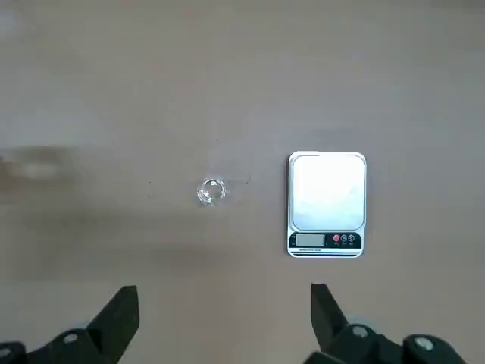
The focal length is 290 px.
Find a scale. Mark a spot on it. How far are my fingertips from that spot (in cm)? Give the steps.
Where the fingertips would meet: pixel (227, 286), depth ≈ 15.6 cm
Scale: pixel (327, 183), depth ≈ 54.6 cm
Forward = object depth − fingertip depth = 54.6 − 15.6 = 39.0 cm
Right of the fingertips ≈ 16.5 cm
Down from the fingertips ≈ -5.4 cm
Distance = √(forward² + right² + down²) = √(39.0² + 16.5² + (-5.4)²) = 42.7 cm
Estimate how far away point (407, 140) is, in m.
0.574
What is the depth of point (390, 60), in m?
0.569
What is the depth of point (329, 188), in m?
0.546
